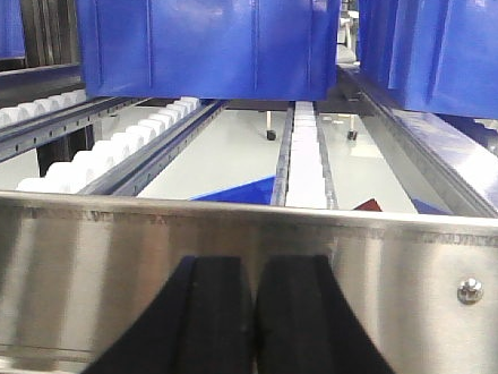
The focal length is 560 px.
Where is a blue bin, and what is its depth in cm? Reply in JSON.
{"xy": [175, 27], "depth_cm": 68.7}
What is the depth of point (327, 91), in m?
0.719
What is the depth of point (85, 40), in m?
0.708
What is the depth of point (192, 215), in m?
0.209
